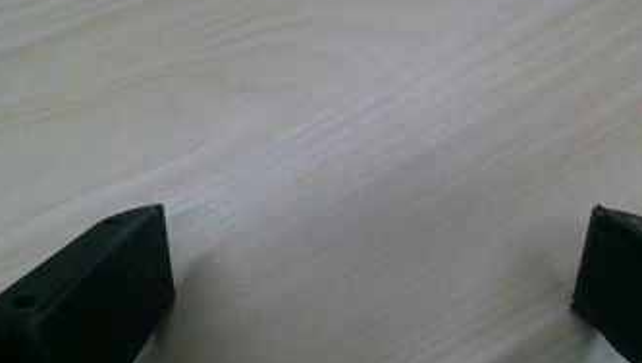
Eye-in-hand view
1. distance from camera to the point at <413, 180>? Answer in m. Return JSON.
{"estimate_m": 0.11}
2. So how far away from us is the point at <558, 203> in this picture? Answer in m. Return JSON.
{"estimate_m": 0.10}
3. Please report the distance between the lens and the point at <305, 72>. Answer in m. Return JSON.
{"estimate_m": 0.13}
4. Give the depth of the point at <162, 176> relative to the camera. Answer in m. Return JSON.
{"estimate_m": 0.11}
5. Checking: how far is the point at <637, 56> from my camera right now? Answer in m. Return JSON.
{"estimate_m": 0.12}
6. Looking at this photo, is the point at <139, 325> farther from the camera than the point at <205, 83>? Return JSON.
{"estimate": false}
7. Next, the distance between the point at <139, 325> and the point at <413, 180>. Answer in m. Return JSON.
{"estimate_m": 0.07}
